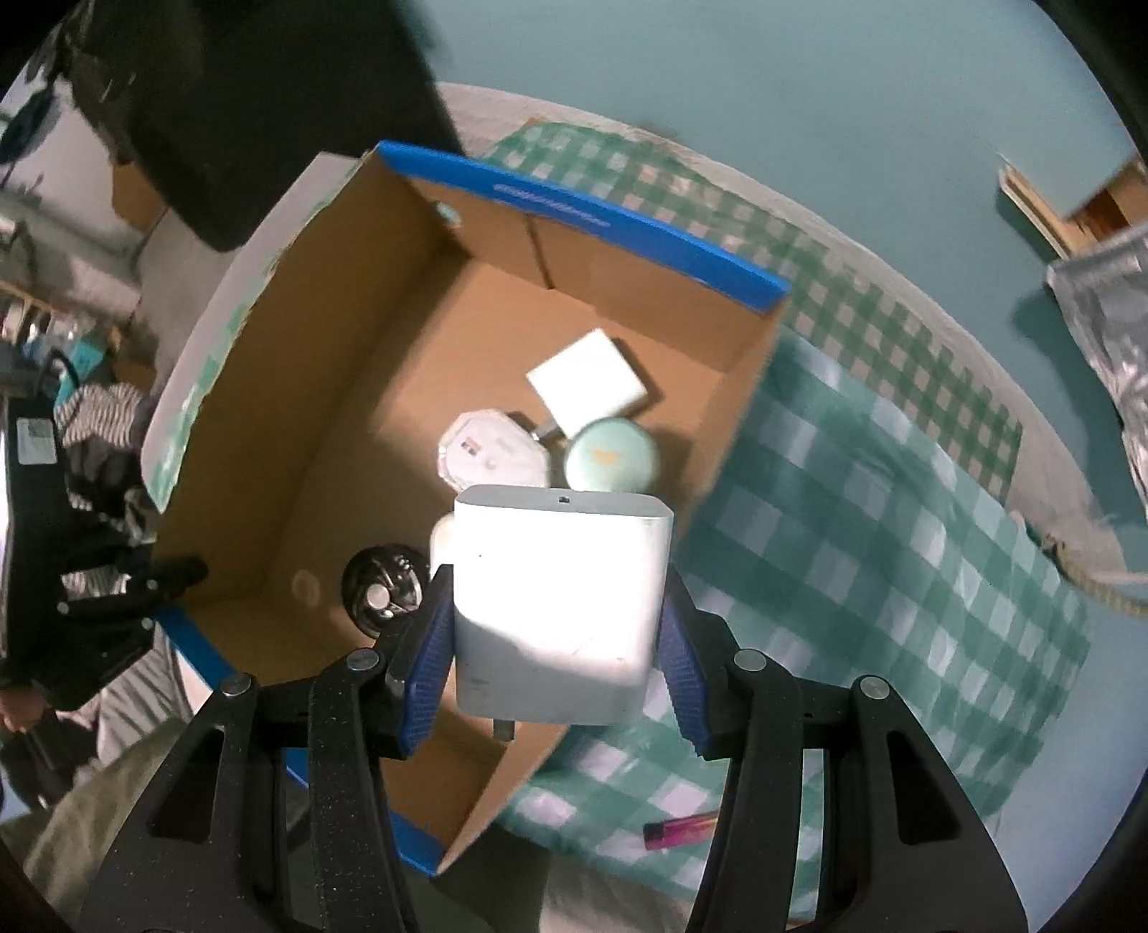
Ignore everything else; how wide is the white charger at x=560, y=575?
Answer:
4.9 centimetres
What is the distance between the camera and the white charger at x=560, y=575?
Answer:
9.8 centimetres
